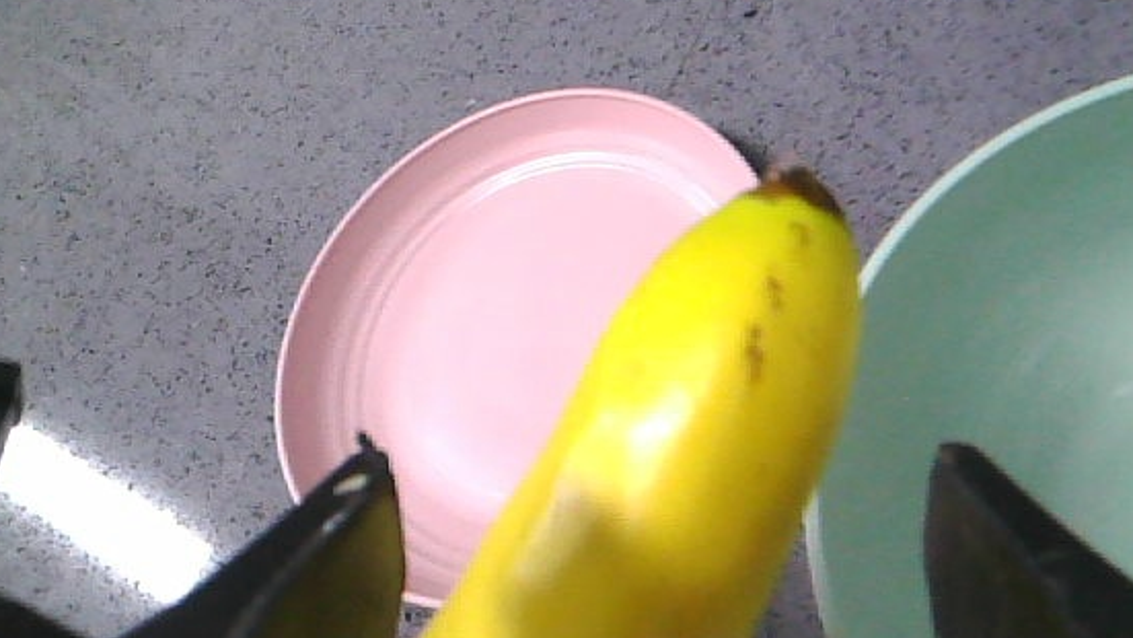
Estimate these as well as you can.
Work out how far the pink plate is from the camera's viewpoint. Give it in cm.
About 39 centimetres.

